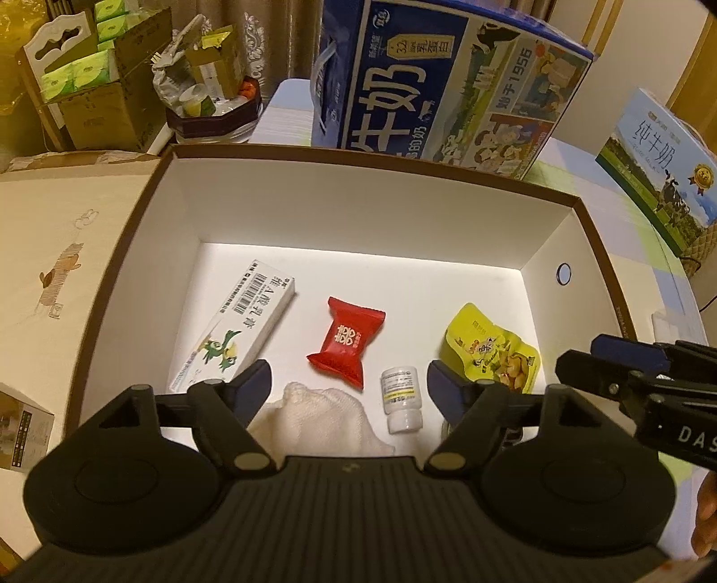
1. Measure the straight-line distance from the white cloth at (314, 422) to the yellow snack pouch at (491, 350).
~16.5 cm
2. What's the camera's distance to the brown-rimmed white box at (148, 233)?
~18.9 cm
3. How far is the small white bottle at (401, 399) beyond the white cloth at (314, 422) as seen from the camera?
~5.0 cm
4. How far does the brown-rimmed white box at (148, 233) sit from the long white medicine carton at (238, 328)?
~9.4 cm
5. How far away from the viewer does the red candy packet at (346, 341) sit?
~24.3 cm
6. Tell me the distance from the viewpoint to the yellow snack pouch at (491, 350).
~26.3 cm
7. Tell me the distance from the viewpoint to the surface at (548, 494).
~4.4 cm
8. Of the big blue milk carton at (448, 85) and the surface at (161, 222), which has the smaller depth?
The surface at (161, 222)
